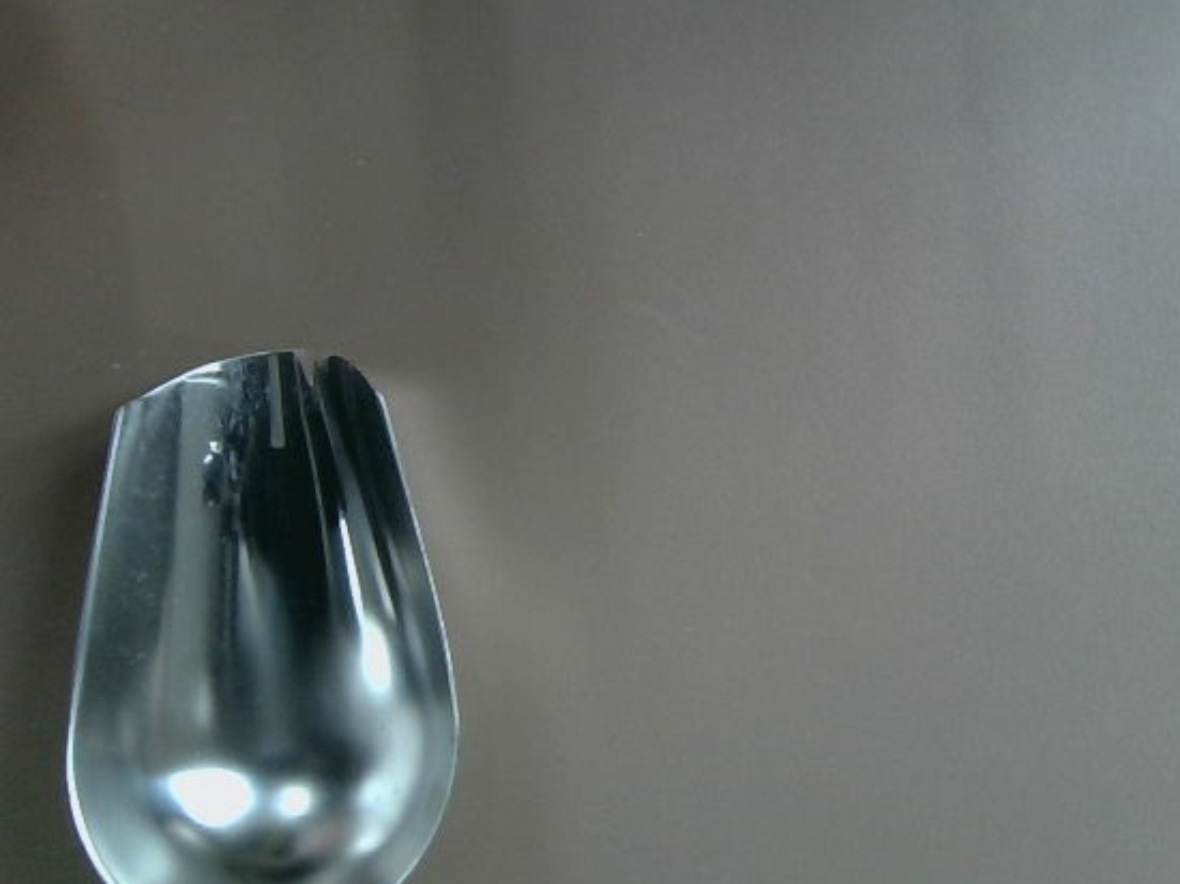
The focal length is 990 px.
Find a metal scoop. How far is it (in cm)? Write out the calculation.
Pixel: (264, 732)
Opposite edges: (82, 628), (440, 628)
Span in pixels = 440 - 82 = 358 px
Real span ≈ 9.0 cm
Depth = focal length × real span / span in pixels = 990 × 9.0 / 358 = 24.9 cm
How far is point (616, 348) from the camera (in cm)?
28.1
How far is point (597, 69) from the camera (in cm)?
27.6
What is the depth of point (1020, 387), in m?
0.285
